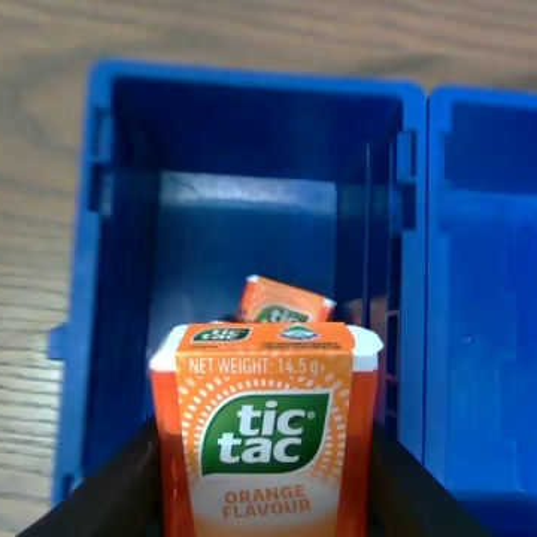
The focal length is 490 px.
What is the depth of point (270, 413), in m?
0.072
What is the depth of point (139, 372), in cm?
19.0
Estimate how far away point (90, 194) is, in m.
0.133
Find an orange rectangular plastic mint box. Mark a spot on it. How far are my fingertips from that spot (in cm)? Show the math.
Where the fingertips would meet: at (256, 448), depth ≈ 9.6 cm
Orange rectangular plastic mint box: at (263, 387), depth ≈ 7.1 cm
Forward = object depth - fingertip depth = 7.1 - 9.6 = -2.5 cm
Right of the fingertips ≈ 0.1 cm
Down from the fingertips ≈ -1.9 cm
Distance = √(forward² + right² + down²) = √((-2.5)² + 0.1² + (-1.9)²) = 3.1 cm
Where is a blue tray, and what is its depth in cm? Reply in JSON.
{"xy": [515, 215], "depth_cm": 21.8}
